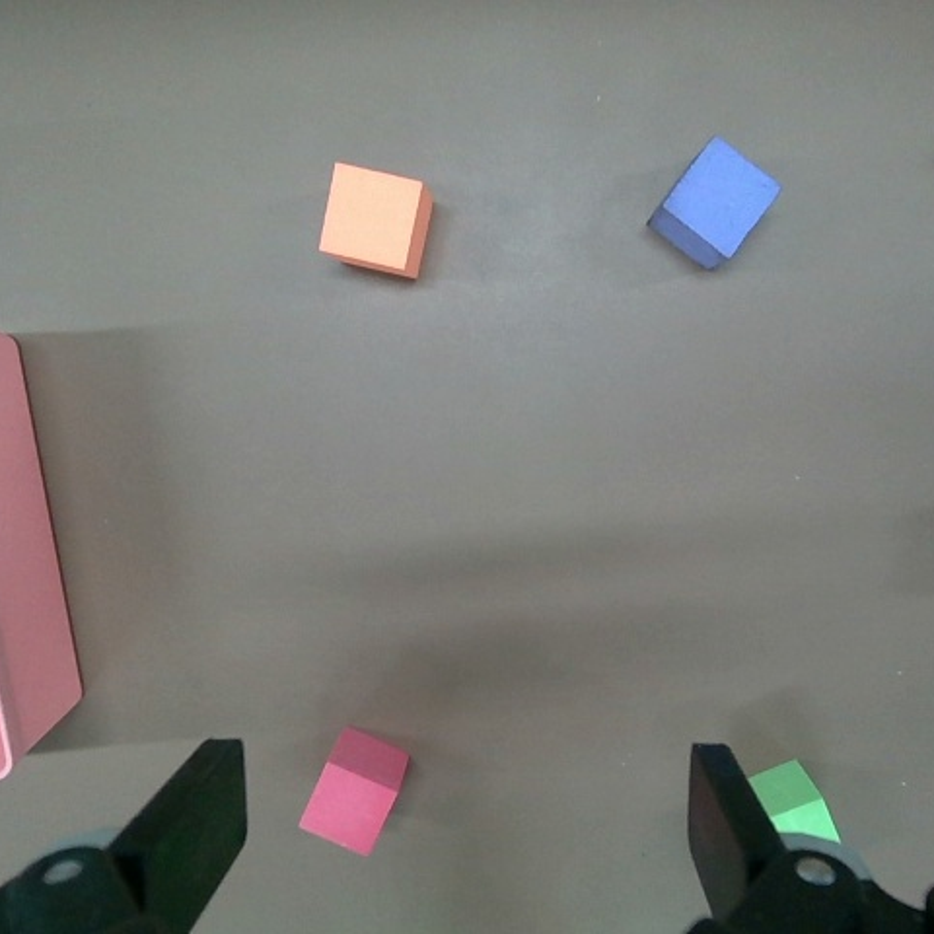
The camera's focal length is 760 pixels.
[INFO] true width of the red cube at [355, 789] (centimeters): 5.9
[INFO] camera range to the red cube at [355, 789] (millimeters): 568
